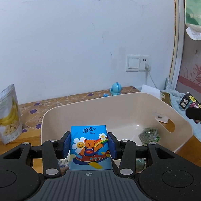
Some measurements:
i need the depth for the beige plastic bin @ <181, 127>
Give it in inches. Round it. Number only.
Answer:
10
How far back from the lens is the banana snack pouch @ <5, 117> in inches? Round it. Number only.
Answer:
11
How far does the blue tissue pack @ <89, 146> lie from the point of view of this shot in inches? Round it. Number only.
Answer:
5
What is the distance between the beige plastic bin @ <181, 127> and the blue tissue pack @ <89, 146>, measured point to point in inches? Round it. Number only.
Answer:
10
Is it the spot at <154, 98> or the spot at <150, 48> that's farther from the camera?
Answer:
spot at <150, 48>
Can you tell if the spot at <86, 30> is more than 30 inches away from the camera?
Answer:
Nope.
